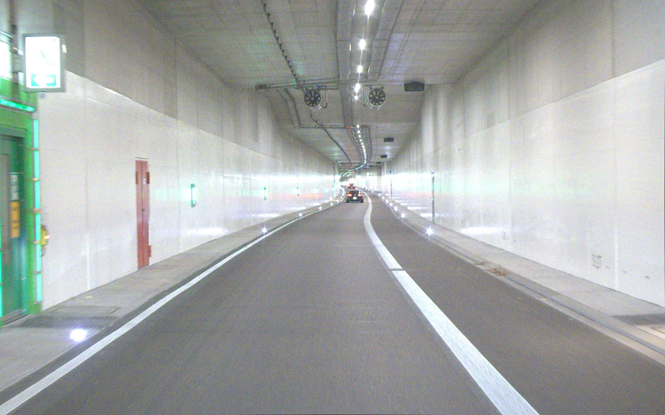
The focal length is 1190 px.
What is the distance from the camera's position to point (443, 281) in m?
19.9

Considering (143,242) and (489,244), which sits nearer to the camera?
(143,242)

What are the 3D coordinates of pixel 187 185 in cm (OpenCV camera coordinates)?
(-318, -40, 2651)

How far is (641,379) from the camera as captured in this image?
9.74 metres

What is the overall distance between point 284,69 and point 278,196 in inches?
807

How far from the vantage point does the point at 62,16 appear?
14856mm

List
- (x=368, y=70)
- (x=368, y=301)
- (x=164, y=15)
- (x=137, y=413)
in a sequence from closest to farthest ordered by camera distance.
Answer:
1. (x=137, y=413)
2. (x=368, y=301)
3. (x=164, y=15)
4. (x=368, y=70)

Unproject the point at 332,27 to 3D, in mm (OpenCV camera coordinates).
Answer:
(54, -3735, 25326)

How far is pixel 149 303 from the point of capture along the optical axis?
611 inches

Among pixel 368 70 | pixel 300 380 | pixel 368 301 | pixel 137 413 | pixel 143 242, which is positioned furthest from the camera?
pixel 368 70

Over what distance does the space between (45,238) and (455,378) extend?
19.7 feet

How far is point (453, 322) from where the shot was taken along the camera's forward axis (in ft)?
45.5

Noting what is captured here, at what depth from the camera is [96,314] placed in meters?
14.1

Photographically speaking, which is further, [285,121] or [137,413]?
[285,121]

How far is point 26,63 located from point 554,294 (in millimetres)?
8259

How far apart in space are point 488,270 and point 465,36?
6.82 meters

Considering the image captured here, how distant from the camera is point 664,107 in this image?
14774mm

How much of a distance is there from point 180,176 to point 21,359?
15.0 metres

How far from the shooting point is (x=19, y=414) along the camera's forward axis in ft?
26.4

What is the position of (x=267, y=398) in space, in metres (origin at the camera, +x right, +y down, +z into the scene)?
(-0.46, 1.43, 8.74)

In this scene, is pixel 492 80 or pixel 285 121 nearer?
pixel 492 80

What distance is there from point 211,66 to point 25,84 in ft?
60.5

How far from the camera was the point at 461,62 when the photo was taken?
32.6 metres
